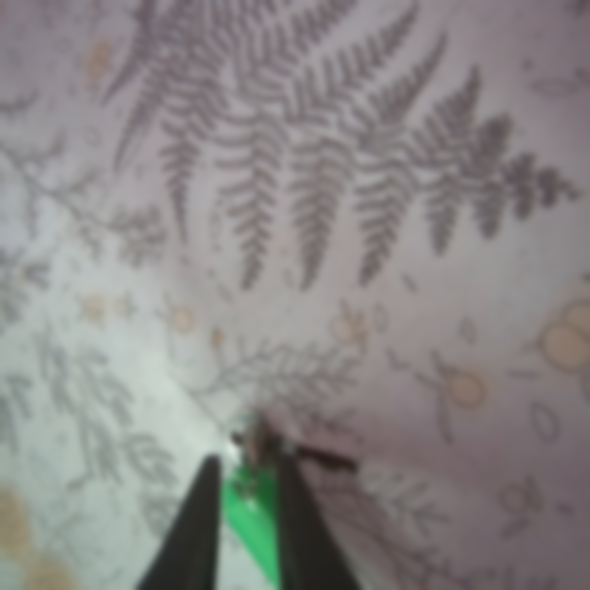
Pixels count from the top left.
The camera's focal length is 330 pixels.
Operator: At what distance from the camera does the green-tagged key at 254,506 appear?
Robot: Roughly 10 centimeters.
